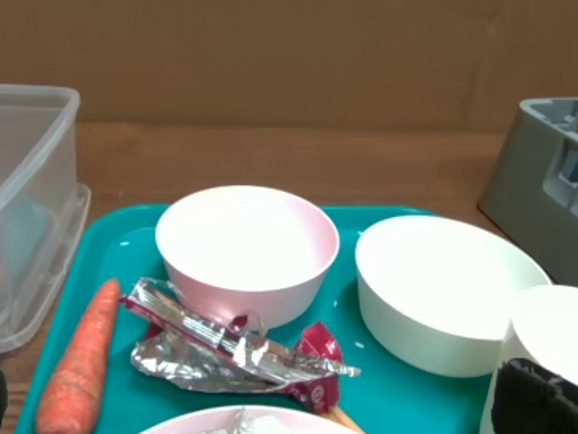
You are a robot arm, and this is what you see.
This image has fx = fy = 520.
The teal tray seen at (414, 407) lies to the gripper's right.
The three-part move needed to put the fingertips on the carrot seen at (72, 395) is 8.6 cm to the left, 12.2 cm down and 10.8 cm forward.
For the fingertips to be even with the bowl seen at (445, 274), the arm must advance 23.4 cm.
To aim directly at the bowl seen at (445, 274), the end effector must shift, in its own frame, down.
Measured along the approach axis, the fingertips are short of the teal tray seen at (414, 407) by 13.3 cm.
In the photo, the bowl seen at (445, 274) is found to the right of the gripper.
